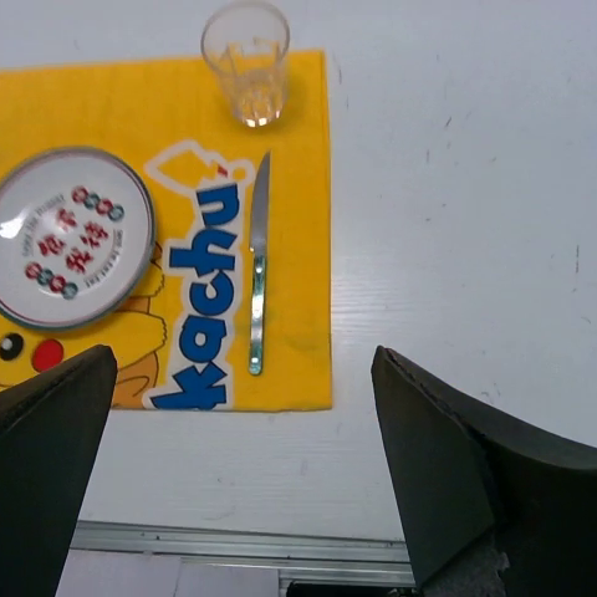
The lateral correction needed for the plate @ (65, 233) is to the left.
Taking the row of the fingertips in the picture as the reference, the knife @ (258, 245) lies above it.
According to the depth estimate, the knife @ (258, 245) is 19 inches from the camera.
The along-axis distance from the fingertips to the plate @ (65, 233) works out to 12 inches.
